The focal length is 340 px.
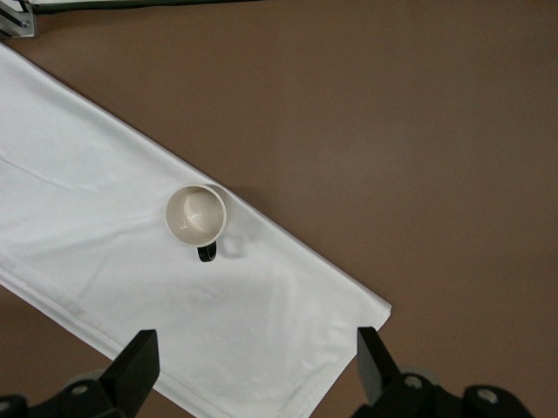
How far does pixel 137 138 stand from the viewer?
53.3 cm

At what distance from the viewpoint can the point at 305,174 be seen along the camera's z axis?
0.531 meters

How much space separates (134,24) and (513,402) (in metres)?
0.635

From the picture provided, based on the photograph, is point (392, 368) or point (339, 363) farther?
point (339, 363)

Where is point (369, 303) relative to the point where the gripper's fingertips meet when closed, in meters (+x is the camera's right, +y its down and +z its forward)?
(0.146, 0.083, 0.353)

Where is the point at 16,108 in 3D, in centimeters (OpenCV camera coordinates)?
(-43.0, -16.5, 54.2)

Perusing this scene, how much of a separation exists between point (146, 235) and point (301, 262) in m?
0.258

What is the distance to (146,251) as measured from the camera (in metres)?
0.558

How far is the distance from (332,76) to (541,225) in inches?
15.52

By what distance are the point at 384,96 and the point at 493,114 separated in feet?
0.542

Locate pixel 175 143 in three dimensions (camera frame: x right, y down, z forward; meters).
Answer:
(-0.170, -0.108, 0.541)

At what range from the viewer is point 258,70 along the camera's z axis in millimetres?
525

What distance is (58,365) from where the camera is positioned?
1.846ft

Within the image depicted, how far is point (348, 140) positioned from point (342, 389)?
41.1 centimetres

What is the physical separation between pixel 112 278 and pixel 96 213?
111 millimetres

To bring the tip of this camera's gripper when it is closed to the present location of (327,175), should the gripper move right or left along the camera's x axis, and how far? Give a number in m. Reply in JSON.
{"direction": "right", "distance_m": 0.083}

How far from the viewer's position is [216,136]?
536 mm

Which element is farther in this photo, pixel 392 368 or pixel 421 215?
pixel 421 215

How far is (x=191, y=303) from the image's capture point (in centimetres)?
56.3

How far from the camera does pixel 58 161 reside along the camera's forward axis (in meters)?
0.555

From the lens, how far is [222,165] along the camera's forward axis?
0.541 metres

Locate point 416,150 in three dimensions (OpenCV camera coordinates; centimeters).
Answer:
(20.8, -9.3, 51.8)

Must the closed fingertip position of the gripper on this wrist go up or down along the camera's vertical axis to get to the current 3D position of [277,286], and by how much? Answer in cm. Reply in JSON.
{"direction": "down", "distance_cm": 6.2}

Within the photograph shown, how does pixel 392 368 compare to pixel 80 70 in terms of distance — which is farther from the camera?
pixel 80 70

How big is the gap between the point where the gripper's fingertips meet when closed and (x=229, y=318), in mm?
414
